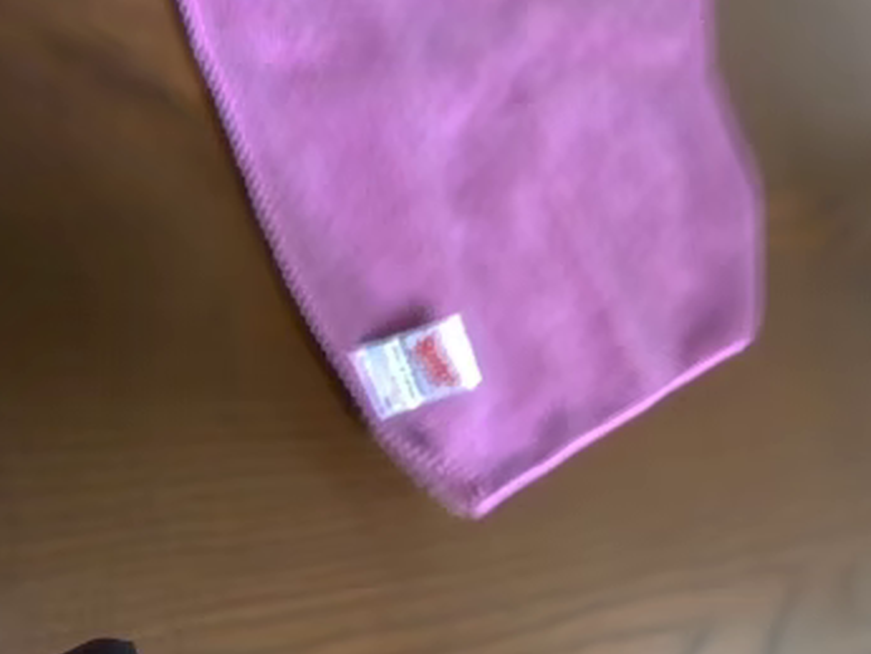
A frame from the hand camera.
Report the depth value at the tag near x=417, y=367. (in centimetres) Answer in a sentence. The tag near x=417, y=367 is at a depth of 24.3 cm.
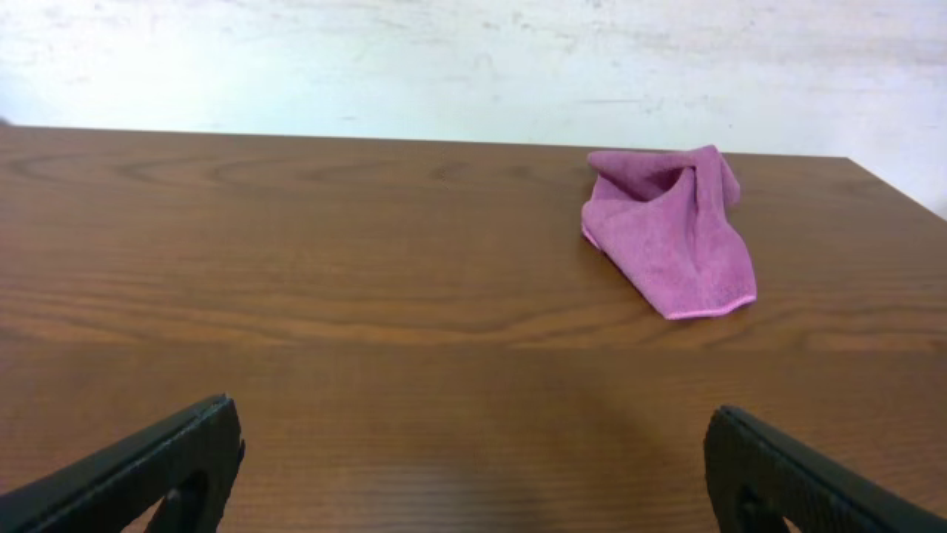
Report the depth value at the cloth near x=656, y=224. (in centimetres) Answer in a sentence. The cloth near x=656, y=224 is at a depth of 39.2 cm.
